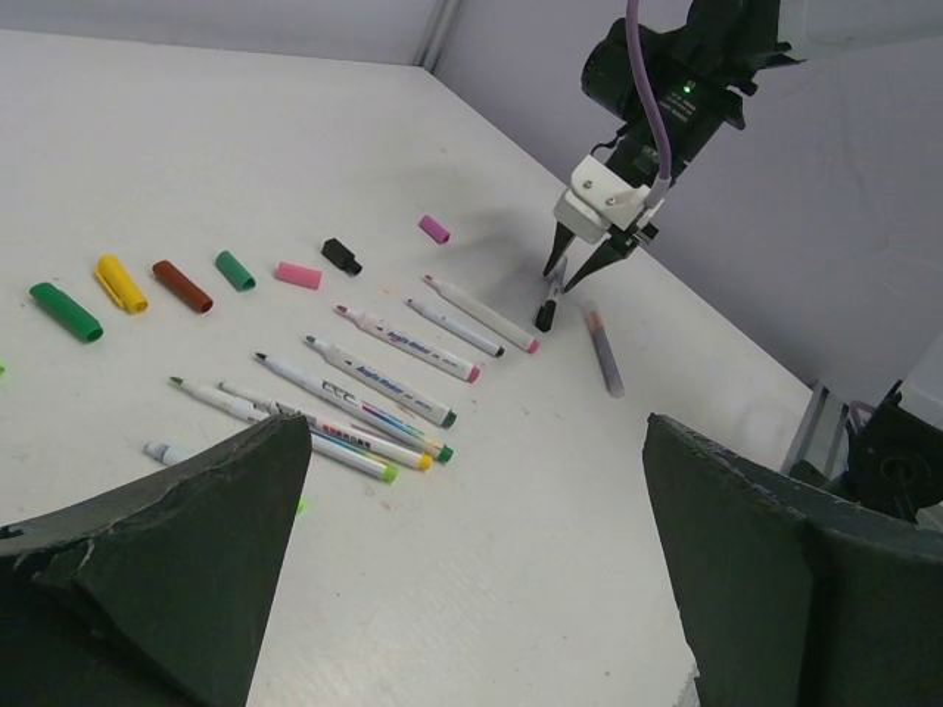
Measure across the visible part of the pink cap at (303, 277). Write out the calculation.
True size ≈ 3.1 cm
Edges: (275, 270), (320, 281)
Size in pixels = √((320 - 275)² + (281 - 270)²) = 46 px
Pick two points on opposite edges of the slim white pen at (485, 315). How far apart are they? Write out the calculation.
True size ≈ 11.2 cm
Edges: (424, 275), (536, 349)
Size in pixels = √((536 - 424)² + (349 - 275)²) = 134 px
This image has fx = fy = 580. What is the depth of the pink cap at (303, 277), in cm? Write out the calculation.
Distance = focal length · true size / size in pixels = 580 · 3.1 / 46 = 39.1 cm
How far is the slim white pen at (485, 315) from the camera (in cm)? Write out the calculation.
Distance = focal length · true size / size in pixels = 580 · 11.2 / 134 = 48.5 cm
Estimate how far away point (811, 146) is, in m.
0.639
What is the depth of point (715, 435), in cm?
52.1
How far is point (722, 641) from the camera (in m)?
0.101
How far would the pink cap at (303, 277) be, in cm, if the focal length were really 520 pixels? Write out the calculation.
Distance = focal length · true size / size in pixels = 520 · 3.1 / 46 = 35.0 cm
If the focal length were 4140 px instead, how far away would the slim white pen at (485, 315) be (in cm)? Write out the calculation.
Distance = focal length · true size / size in pixels = 4140 · 11.2 / 134 = 346.0 cm
